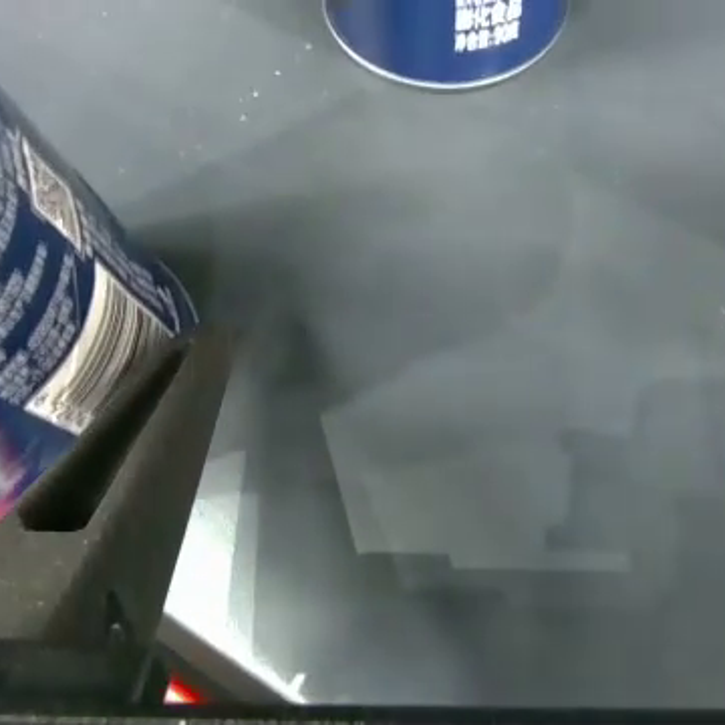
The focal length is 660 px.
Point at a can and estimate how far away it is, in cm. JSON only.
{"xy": [436, 43], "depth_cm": 15.6}
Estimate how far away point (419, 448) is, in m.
0.138
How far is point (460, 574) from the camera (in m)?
0.130
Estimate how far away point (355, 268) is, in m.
0.154
